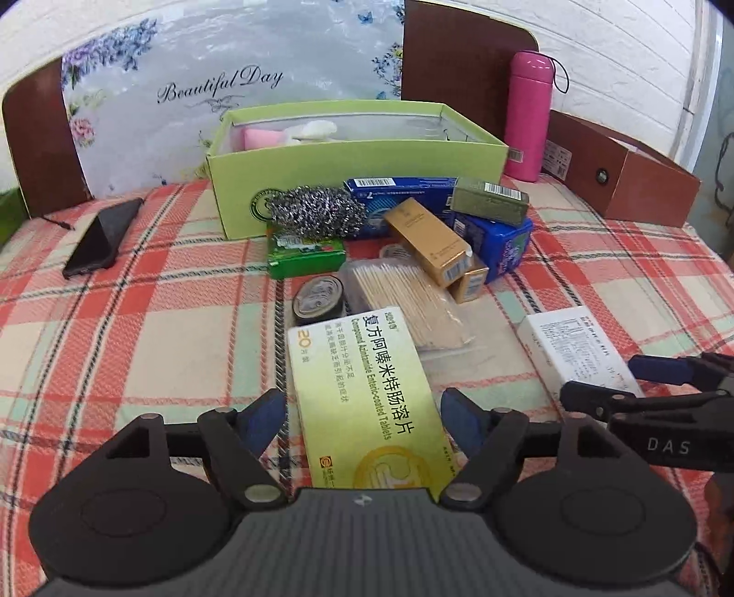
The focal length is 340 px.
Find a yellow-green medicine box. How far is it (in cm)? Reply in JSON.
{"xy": [370, 421], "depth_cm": 14.1}
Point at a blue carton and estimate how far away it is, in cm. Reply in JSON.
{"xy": [498, 243], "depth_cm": 24.9}
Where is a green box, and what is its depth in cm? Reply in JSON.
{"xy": [462, 150], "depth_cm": 28.0}
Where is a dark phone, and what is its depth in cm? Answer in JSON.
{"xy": [95, 251], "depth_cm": 27.7}
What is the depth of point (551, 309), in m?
0.260
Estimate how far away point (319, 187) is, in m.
0.253
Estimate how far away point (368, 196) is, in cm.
27.3
